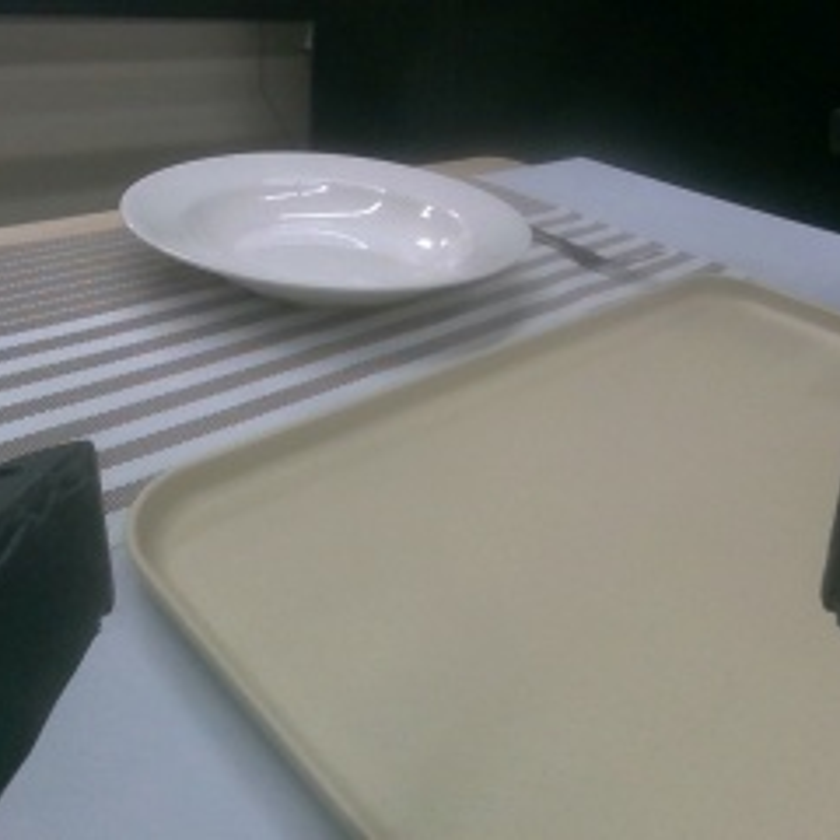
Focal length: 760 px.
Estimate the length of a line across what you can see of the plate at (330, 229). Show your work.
Physical size: about 20.3 cm
Edges: (131, 229), (526, 229)
Size in pixels = 526 - 131 = 395 px
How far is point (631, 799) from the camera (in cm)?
17.0
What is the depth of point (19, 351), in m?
0.317
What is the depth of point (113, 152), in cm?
154.7
